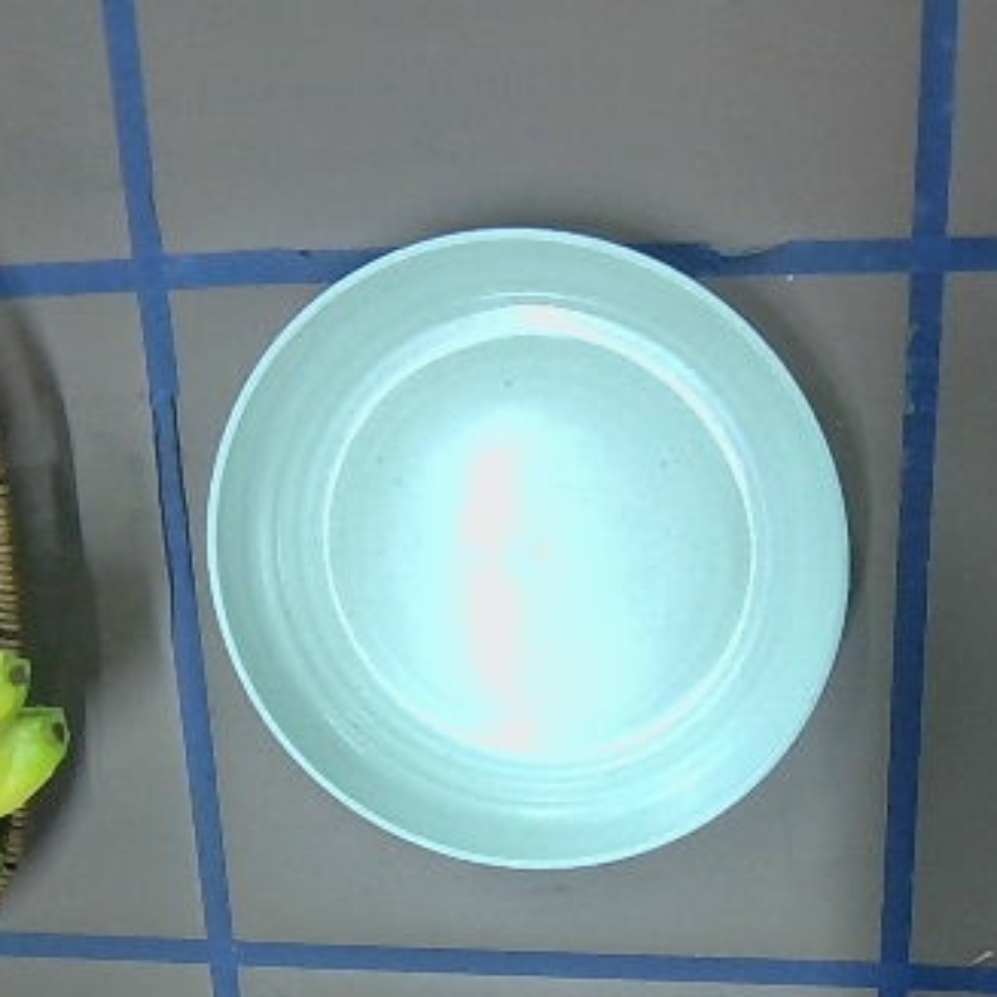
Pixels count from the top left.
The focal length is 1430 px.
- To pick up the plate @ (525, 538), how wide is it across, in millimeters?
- 196 mm
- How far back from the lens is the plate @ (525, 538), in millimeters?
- 450 mm
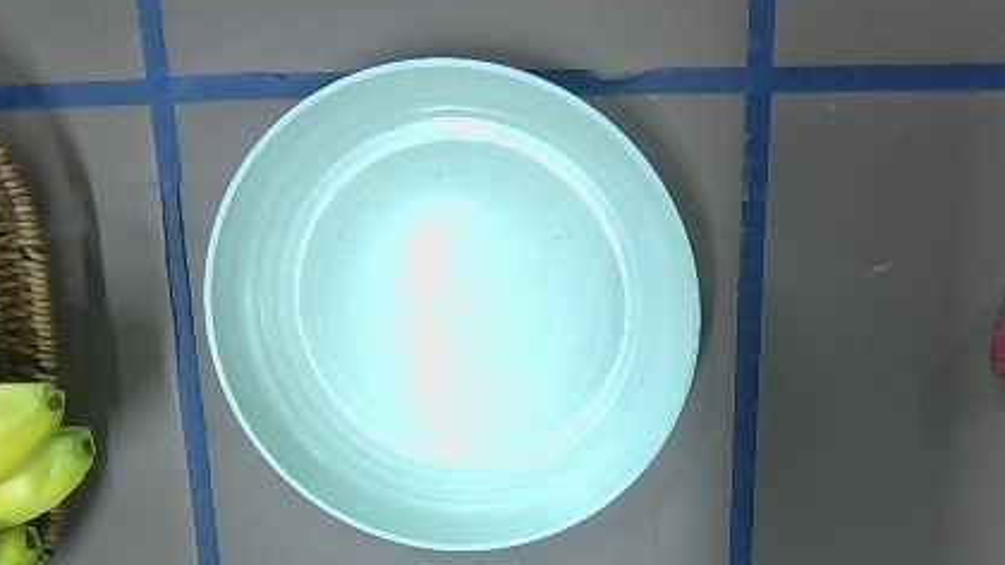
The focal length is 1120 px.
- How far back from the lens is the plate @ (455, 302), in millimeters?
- 459 mm
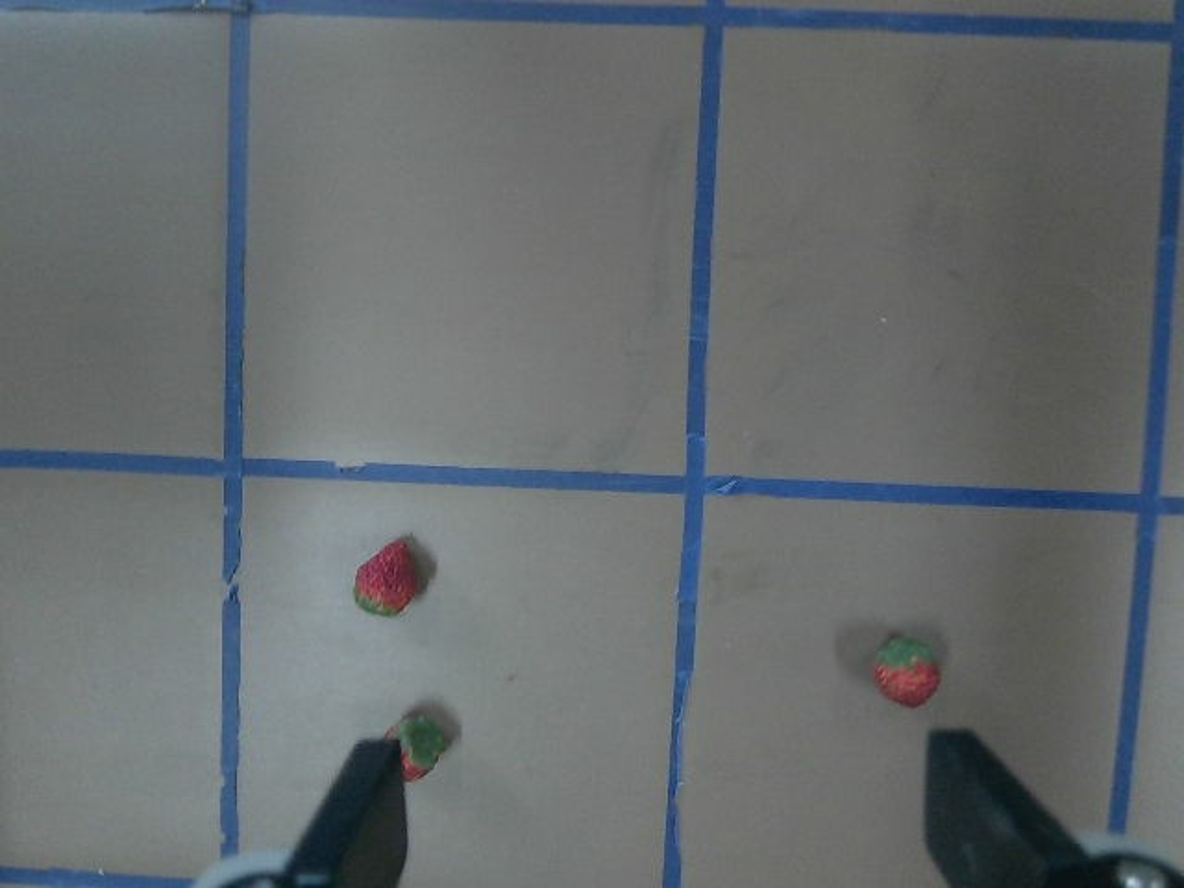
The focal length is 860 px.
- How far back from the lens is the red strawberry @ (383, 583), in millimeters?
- 434 mm
